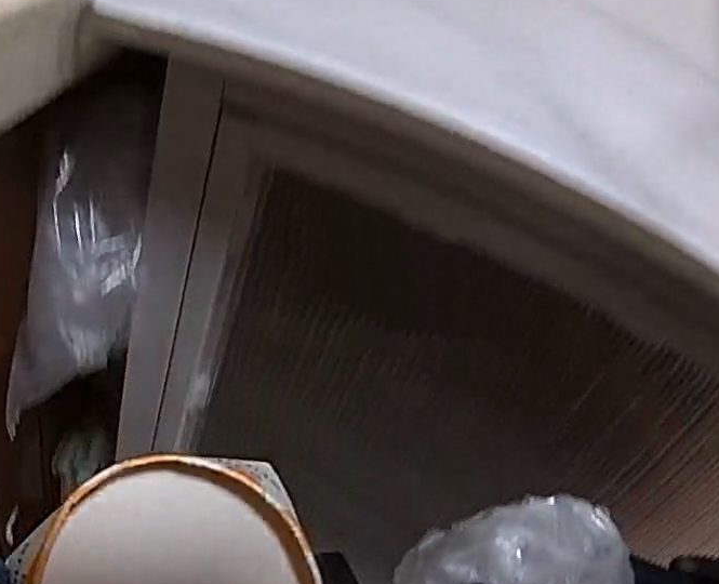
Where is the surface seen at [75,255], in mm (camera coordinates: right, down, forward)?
(-105, -15, 230)

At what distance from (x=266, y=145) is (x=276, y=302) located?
0.07m

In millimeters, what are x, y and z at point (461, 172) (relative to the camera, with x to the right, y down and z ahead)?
(31, -35, 196)

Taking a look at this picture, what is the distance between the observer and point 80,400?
0.39 metres

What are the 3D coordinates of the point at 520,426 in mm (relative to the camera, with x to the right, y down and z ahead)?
(70, 54, 271)

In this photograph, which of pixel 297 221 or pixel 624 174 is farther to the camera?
pixel 297 221

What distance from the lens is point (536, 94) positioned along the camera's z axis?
22.4 cm

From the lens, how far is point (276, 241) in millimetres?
235

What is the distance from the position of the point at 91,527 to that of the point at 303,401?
0.20 metres

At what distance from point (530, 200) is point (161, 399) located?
19.0 centimetres

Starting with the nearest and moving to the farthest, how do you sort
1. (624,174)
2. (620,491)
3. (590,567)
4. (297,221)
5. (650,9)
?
(590,567), (624,174), (297,221), (620,491), (650,9)

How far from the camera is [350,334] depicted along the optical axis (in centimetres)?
25.9

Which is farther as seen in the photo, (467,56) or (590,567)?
(467,56)

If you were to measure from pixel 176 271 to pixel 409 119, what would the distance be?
115 mm

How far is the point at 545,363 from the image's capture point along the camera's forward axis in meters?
0.25

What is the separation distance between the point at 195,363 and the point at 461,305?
0.12m

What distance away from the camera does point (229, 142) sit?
0.20m

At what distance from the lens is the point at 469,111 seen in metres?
0.18

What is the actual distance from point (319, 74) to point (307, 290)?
0.309ft

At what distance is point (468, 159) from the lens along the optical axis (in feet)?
0.59

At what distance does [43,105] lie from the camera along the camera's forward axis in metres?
0.21

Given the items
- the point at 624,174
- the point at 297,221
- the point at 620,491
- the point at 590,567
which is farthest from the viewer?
the point at 620,491

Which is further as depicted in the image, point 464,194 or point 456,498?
point 456,498
